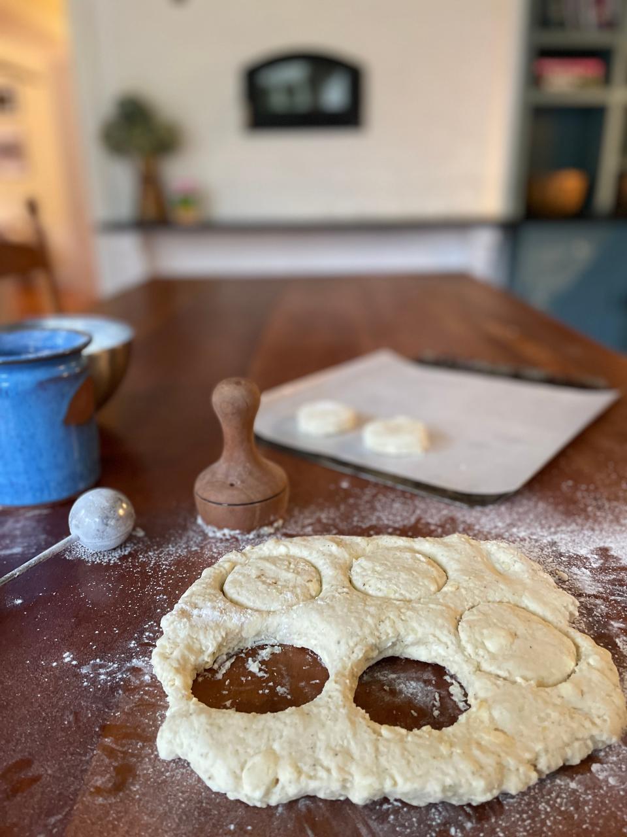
If you measured straight from the stainless steel bowl at (99, 347) to the small decorative object on mantel at (144, 149) with a ruler, what would you get? Roughly is fine. Answer in a sentence. Taking depth into account, the stainless steel bowl at (99, 347) and the small decorative object on mantel at (144, 149) are 1.8 m apart.
Ranking the small decorative object on mantel at (144, 149) and the round dough cutout at (516, 645) by distance from the camera, which comes out farther? Answer in a sentence. Given the small decorative object on mantel at (144, 149) and the round dough cutout at (516, 645), the farther one from the lens is the small decorative object on mantel.
So how far away from us is the parchment paper in this picture? Roughly is fine. Answer in a sentence. The estimated depth of the parchment paper from the camera is 0.8 m.
What's the depth of the stainless steel bowl in this frame? Roughly is fine. Answer in a sentence. Seen from the camera, the stainless steel bowl lies at a depth of 0.8 m.
From where this photo was taken, how far away is the wooden biscuit stamp? Roughly is fine. Answer in a sentence. The wooden biscuit stamp appears at a camera distance of 0.6 m.
Estimate depth: point (261, 216). Roughly is fine. Answer in a sentence. The distance between the camera and point (261, 216) comes out to 2.6 m.
Between the wooden biscuit stamp at (239, 466) and the parchment paper at (453, 417), how far is it? Roughly is fine. Answer in a sentence. A string stretched from the parchment paper at (453, 417) to the wooden biscuit stamp at (239, 466) would measure 0.3 m.
Is point (295, 117) nearer than 1 m to the camera or not? True or false? false
